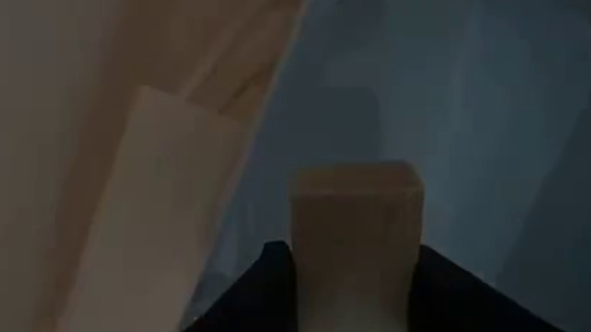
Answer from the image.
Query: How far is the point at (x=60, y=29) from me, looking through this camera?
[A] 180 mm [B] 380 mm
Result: A
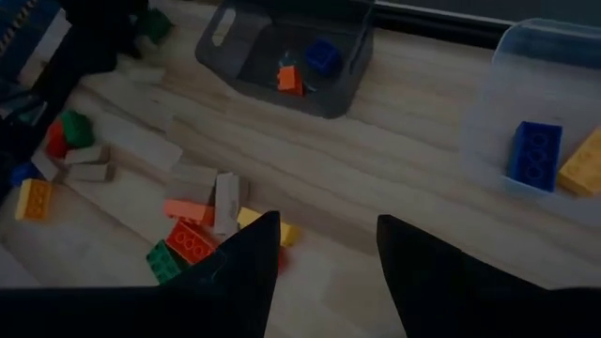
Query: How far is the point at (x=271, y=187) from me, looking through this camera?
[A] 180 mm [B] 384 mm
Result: B
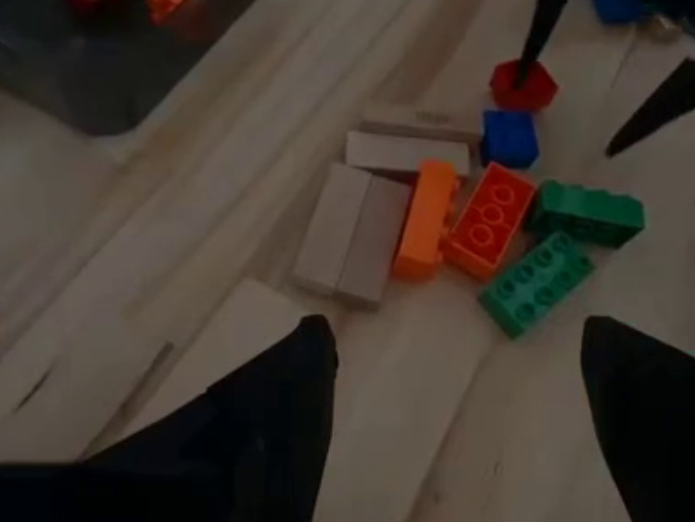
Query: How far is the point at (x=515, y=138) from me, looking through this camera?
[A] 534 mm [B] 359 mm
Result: B
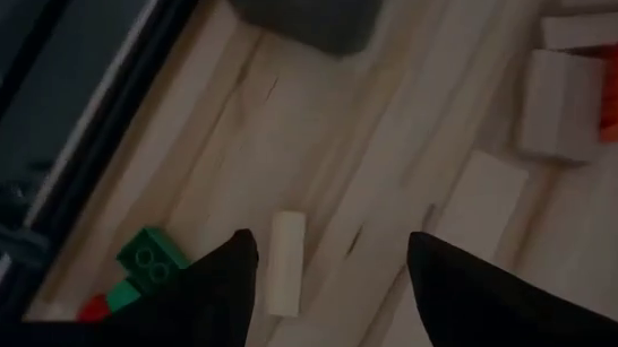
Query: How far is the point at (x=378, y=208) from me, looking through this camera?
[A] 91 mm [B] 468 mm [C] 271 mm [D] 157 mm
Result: C
